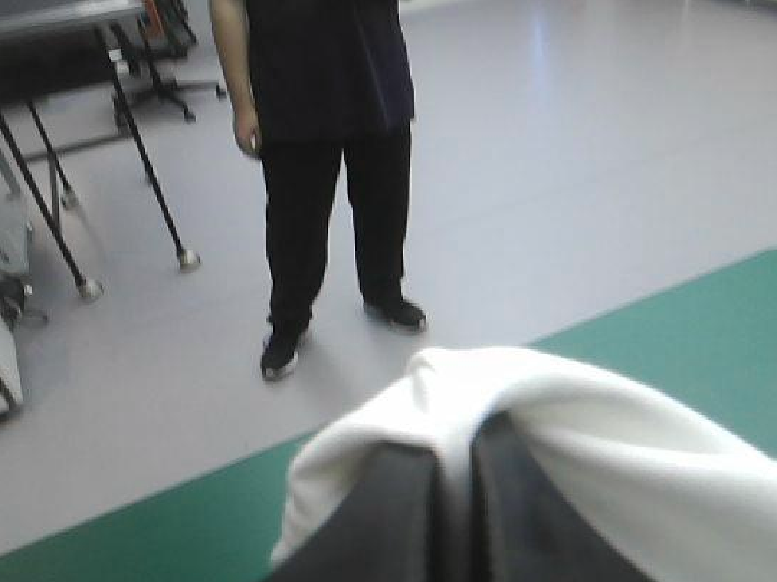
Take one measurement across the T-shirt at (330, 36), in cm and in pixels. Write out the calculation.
True span ~ 35.4 cm
Endpoints: (250, 50), (399, 24)
Span in the image = sqrt((399 - 250)**2 + (50 - 24)**2) = 151 px
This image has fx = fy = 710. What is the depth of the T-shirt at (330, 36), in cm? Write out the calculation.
Depth = focal length * true span / span in the image = 710 * 35.4 / 151 = 166.5 cm
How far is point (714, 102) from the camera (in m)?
3.48
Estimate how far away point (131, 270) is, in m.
2.72
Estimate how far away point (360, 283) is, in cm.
223.7
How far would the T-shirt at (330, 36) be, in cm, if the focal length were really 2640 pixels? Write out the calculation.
Depth = focal length * true span / span in the image = 2640 * 35.4 / 151 = 618.9 cm
